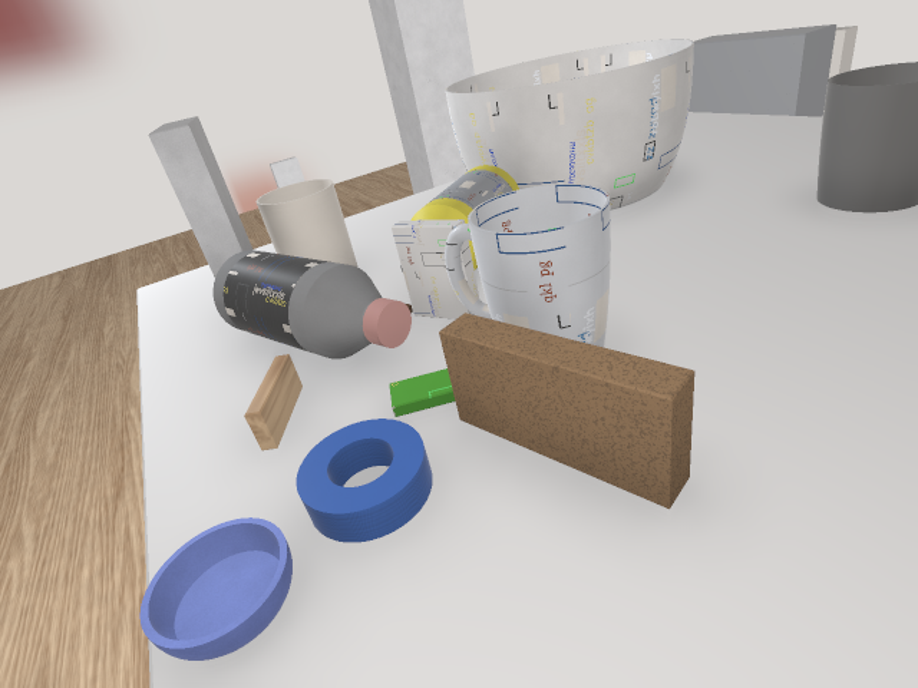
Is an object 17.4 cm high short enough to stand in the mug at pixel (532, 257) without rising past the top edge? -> no
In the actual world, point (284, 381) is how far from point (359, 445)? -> 8.6 cm
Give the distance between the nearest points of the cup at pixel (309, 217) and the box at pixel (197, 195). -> 1.9 cm
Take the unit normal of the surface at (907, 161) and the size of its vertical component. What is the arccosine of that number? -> 86°
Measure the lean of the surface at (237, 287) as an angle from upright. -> 39°
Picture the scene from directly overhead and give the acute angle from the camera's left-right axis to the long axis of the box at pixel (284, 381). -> 89°
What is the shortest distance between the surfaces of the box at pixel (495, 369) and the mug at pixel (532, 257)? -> 2.3 cm
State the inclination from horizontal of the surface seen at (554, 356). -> 2°
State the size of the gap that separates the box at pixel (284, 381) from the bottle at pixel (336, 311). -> 1.4 cm
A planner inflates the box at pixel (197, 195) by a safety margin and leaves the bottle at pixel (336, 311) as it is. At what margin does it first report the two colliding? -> 1.2 cm
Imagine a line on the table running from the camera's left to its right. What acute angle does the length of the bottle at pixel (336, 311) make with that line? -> 37°
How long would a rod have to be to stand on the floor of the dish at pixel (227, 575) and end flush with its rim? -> 1.4 cm
